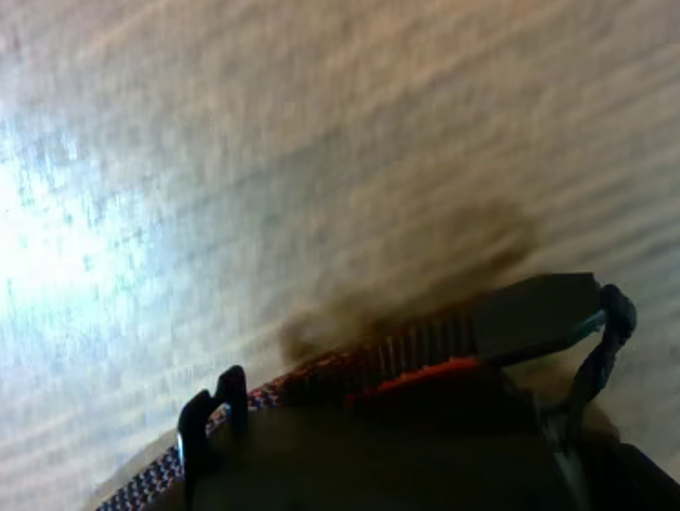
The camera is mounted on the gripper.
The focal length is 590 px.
**Question:** Could you estimate how far the spot at (x=248, y=154) is from the camera?
Options: 52 millimetres | 85 millimetres
**Answer:** 85 millimetres

**Question:** Does the spot at (x=298, y=33) lie beyond 61 millimetres of the camera?
Options: Yes | No
**Answer:** Yes

**Question:** I'd like the distance from the camera to the spot at (x=372, y=250).
Options: 86 millimetres | 54 millimetres
**Answer:** 86 millimetres

